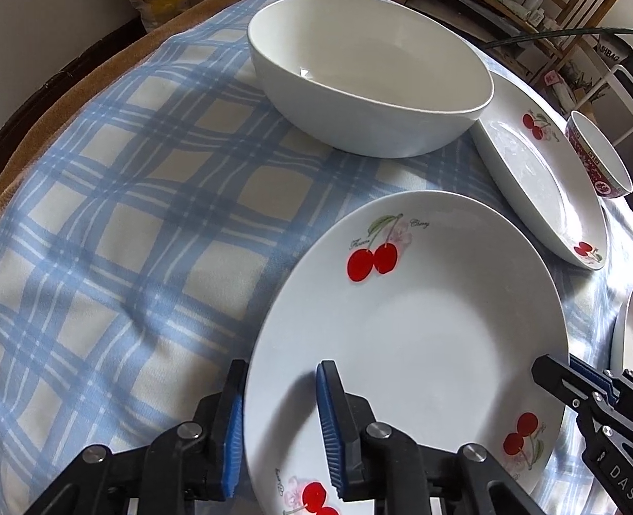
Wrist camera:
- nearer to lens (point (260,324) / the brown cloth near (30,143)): point (260,324)
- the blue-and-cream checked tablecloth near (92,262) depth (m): 0.13
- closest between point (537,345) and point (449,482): point (449,482)
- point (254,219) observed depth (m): 0.14
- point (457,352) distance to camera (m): 0.14
